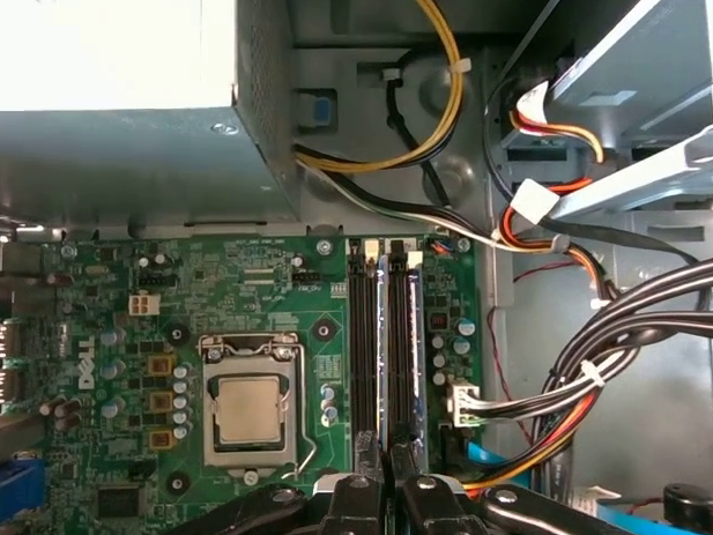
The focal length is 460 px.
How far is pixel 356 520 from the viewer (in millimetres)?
86

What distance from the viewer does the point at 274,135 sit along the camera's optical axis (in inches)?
6.26

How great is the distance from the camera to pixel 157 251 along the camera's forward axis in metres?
0.237

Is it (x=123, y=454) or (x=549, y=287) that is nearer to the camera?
(x=123, y=454)

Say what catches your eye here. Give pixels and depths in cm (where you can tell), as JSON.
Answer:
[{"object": "power supply", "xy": [116, 93], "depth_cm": 9.8}, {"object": "long black sockets", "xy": [359, 336], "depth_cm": 23.2}, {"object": "thin pale strip", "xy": [385, 336]}, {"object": "CPU", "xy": [250, 407], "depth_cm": 22.6}]

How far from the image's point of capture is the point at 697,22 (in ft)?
0.449

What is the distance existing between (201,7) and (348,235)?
0.148m

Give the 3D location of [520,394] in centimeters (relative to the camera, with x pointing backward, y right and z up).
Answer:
(-25.2, 9.1, -7.0)

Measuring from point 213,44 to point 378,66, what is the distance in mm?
176

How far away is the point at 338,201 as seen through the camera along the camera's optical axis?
251mm

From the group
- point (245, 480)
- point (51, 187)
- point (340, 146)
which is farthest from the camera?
point (340, 146)

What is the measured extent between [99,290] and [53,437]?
7.7 cm

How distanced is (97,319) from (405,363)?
6.23 inches

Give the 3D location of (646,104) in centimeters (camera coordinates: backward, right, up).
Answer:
(-19.6, 12.5, 7.0)

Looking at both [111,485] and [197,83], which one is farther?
[111,485]

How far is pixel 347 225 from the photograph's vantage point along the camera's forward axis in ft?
0.822

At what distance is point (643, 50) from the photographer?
5.96 inches

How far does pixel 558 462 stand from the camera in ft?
0.602
